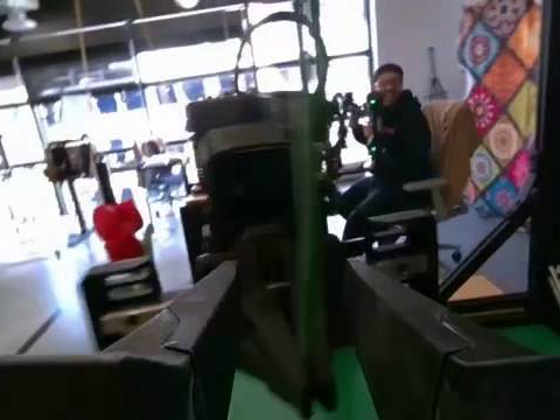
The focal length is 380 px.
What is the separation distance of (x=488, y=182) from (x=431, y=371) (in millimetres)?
3781

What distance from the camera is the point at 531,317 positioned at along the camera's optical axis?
66.8cm

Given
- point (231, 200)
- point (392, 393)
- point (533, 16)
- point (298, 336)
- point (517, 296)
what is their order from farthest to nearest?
point (533, 16) > point (517, 296) > point (231, 200) > point (298, 336) > point (392, 393)

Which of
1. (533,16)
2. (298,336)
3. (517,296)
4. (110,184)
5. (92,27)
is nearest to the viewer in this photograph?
(298,336)

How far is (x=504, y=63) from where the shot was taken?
2941 millimetres

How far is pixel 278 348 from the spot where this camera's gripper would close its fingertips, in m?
0.040

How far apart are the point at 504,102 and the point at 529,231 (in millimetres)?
2862

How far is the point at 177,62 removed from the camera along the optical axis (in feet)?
14.165

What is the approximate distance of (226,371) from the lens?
0.083 meters

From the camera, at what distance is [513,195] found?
3.113 meters

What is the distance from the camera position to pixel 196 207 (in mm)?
1802

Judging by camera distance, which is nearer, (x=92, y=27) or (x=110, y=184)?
(x=110, y=184)

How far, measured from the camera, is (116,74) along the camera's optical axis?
4.239 meters

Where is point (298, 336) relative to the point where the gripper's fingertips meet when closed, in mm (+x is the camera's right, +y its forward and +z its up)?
(3, 27, -26)

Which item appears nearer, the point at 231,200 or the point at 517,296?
the point at 231,200

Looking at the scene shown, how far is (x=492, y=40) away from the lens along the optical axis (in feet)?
9.799

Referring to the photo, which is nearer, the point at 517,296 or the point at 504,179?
the point at 517,296

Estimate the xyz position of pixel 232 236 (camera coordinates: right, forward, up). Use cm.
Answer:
(-2.5, 20.0, -1.4)

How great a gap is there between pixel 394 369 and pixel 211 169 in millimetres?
136

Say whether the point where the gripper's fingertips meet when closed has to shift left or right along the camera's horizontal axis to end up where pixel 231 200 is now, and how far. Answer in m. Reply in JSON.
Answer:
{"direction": "left", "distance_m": 0.029}

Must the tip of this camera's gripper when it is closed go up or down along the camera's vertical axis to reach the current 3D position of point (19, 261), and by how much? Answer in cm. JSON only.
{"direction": "down", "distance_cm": 51.9}

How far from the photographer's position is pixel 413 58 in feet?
14.558

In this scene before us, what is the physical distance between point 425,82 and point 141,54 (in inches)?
128.52

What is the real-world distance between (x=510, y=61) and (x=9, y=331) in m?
4.087

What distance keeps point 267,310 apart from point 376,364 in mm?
74

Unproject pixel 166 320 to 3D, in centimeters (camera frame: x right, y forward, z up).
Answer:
(-2.1, 6.9, -2.1)

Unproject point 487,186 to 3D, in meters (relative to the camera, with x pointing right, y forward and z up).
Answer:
(1.807, 3.411, 0.209)
